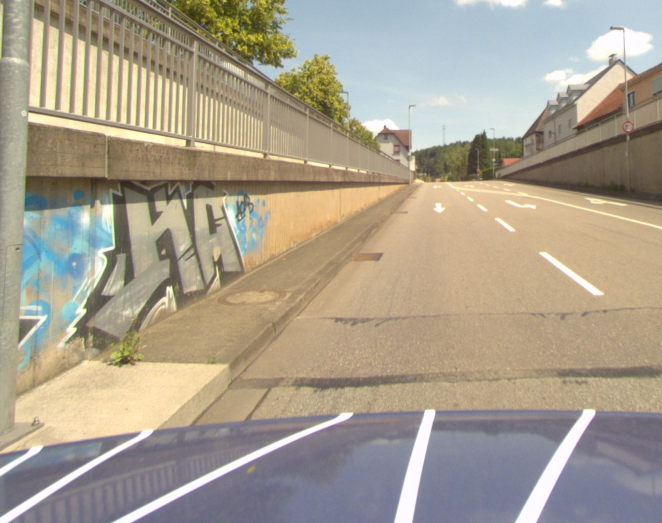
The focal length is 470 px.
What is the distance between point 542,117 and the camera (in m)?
64.8

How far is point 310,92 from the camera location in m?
31.6

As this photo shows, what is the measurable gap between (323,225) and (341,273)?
11.8 feet

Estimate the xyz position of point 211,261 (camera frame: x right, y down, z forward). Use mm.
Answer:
(-1329, -46, 6097)

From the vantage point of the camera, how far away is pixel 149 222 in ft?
15.9

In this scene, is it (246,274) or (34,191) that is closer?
(34,191)

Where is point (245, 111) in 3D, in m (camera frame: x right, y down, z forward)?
(-1.19, -2.20, 7.01)

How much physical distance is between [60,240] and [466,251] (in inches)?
282

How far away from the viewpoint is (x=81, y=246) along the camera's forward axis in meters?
4.06

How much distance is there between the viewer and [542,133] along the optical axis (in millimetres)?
62955

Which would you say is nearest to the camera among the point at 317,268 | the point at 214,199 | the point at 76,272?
the point at 76,272

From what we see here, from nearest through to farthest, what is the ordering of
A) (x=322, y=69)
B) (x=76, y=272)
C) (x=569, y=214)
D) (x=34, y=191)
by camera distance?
(x=34, y=191) < (x=76, y=272) < (x=569, y=214) < (x=322, y=69)

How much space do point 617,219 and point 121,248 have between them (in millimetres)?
12734

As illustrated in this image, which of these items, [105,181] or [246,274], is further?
[246,274]

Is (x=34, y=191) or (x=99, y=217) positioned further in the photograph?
(x=99, y=217)

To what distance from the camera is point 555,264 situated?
7522mm

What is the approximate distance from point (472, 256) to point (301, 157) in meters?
4.00

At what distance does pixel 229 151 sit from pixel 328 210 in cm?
564

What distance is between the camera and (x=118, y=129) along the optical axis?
4394 mm

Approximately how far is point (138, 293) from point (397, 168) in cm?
3095

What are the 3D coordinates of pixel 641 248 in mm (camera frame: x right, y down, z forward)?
(6021, -160, 8228)

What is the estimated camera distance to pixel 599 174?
82.5ft

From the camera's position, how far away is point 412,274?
7763mm
